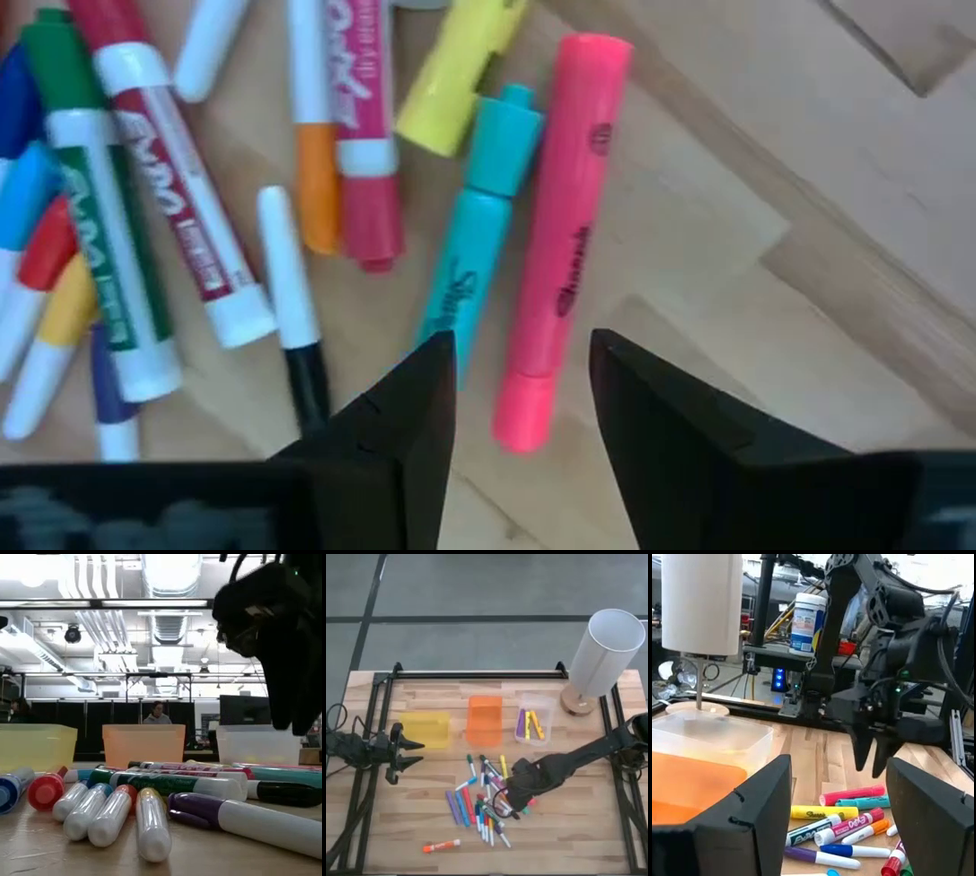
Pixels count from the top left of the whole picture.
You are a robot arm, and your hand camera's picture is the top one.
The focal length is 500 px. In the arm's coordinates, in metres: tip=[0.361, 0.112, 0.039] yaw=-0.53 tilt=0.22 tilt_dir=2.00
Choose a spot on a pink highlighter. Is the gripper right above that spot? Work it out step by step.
Pink highlighter: at (556, 243)
Where the gripper would land: (542, 311)
Offset right in the picture ≈ 0.003 m
Offset up in the picture ≈ 0.019 m
Picture right, in the arm's axes = (cos(yaw), sin(yaw)) = (cos(-0.53), sin(-0.53)) = (0.863, -0.506)
Picture up, in the arm's axes = (-sin(yaw), cos(yaw)) = (0.506, 0.863)
Move = offset right * picture right + offset up * picture up = 0.003 * (0.863, -0.506) + 0.019 * (0.506, 0.863) = (0.012, 0.015) m
New position = tip + move = (0.361, 0.112) + (0.012, 0.015) = (0.373, 0.127) m
Length of the move = sqrt(0.012^2 + 0.015^2) = 0.019 m
Lined up (within 0.02 m)? 0.019 < 0.02, so yes
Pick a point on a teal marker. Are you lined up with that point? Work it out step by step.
Teal marker: at (476, 250)
Where the gripper would land: (542, 311)
Offset right in the picture ≈ -0.020 m
Offset up in the picture ≈ 0.016 m
Picture right, in the arm's axes = (cos(yaw), sin(yaw)) = (cos(-0.53), sin(-0.53)) = (0.863, -0.506)
Picture up, in the arm's axes = (-sin(yaw), cos(yaw)) = (0.506, 0.863)
Move = offset right * picture right + offset up * picture up = -0.020 * (0.863, -0.506) + 0.016 * (0.506, 0.863) = (-0.009, 0.024) m
New position = tip + move = (0.361, 0.112) + (-0.009, 0.024) = (0.352, 0.136) m
Length of the move = sqrt((-0.009)^2 + 0.024^2) = 0.026 m
Lined up (within 0.02 m)? 0.026 >= 0.02, so no
